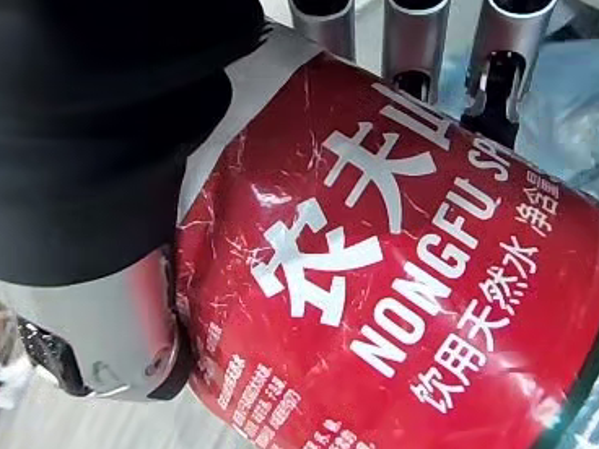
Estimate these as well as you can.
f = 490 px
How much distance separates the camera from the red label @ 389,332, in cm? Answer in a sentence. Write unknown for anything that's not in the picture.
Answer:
The camera is 7.4 centimetres from the red label @ 389,332.
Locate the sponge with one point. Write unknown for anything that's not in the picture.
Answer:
unknown
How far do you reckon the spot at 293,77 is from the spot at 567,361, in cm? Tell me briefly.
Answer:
Looks like 6.2 centimetres.
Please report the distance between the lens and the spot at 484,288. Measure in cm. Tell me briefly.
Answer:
7.4 centimetres.
